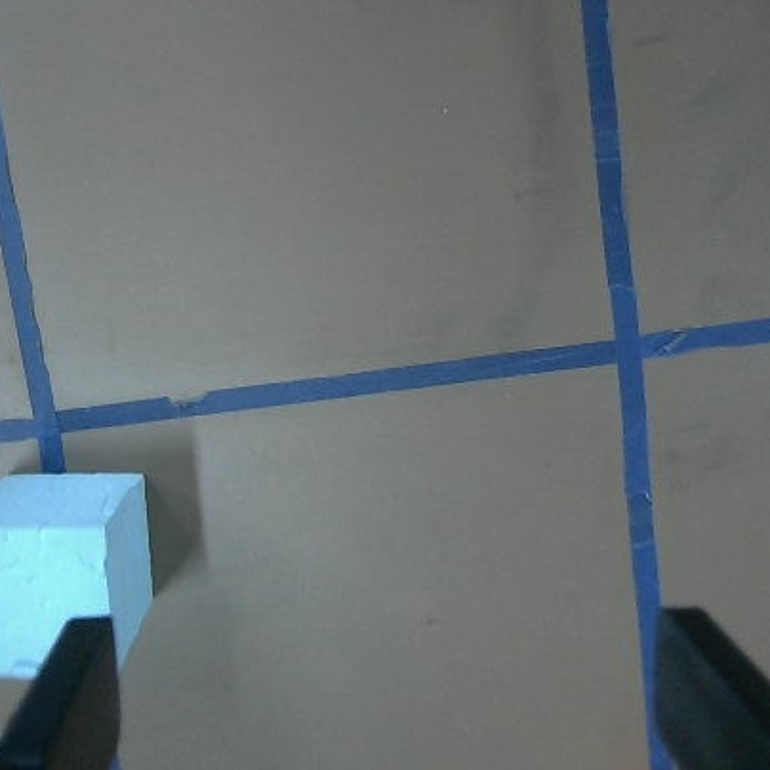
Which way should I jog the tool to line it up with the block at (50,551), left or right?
Left

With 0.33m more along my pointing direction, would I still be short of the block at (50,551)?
No

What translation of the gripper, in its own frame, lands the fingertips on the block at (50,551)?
Left by 0.109m, then down by 0.048m, then forward by 0.159m

